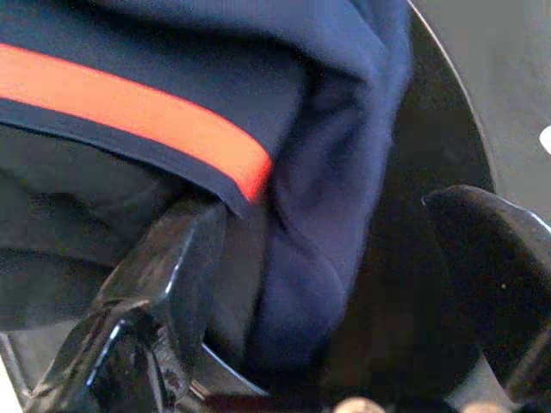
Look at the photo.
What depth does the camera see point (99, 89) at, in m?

0.077 meters

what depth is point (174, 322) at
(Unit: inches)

2.4 inches

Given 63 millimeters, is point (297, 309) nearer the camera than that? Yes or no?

no

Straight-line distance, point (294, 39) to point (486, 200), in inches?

2.4 inches

